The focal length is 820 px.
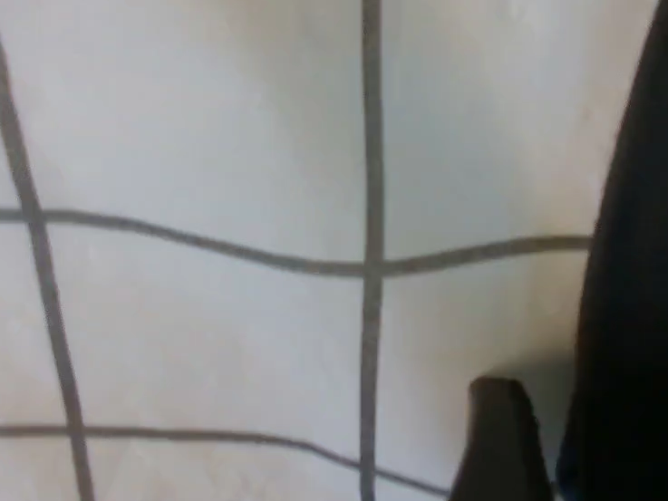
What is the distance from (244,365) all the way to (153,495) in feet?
0.109

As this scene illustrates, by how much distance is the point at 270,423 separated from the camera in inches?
5.31

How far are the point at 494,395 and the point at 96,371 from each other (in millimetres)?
63

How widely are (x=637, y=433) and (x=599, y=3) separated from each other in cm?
6.0

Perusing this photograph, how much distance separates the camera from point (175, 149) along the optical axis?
0.111 m

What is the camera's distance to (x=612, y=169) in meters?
0.105

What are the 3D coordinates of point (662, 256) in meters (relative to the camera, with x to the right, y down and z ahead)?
(0.043, 0.001, 0.104)

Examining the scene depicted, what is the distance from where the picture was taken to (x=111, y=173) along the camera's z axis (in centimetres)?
11.4

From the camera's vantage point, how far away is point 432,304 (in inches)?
4.76

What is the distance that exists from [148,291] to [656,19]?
3.12 inches

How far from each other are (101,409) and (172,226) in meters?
0.037

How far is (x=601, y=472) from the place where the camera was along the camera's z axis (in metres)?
0.119

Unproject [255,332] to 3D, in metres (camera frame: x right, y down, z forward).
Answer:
(-0.012, 0.012, 0.126)

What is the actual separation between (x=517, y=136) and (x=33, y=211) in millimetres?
68

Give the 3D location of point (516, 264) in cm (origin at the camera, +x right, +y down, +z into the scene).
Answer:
(2.6, 0.2, 11.6)

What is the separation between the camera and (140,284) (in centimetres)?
12.3

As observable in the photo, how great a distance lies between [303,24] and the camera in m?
0.101

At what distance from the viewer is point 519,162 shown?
0.356 feet

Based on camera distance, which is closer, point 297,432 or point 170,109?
point 170,109

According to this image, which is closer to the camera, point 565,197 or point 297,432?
point 565,197
